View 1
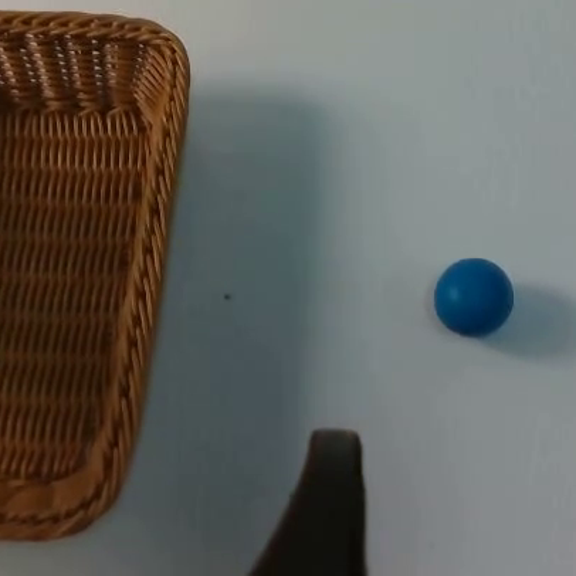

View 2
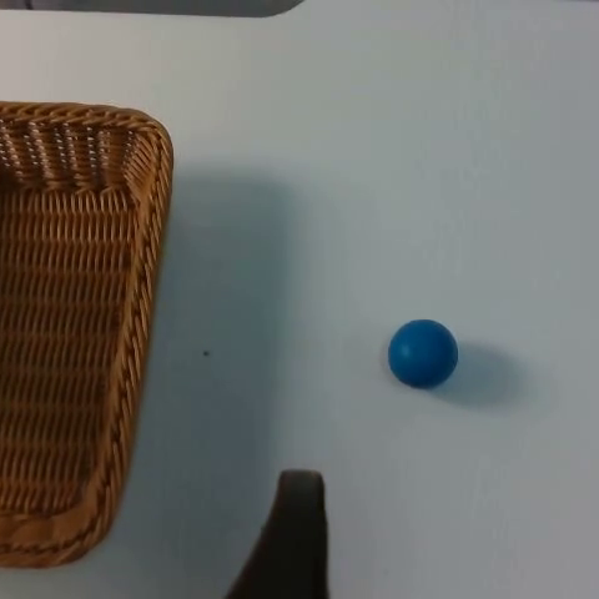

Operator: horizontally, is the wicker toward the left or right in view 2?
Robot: left
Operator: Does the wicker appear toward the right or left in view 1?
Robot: left
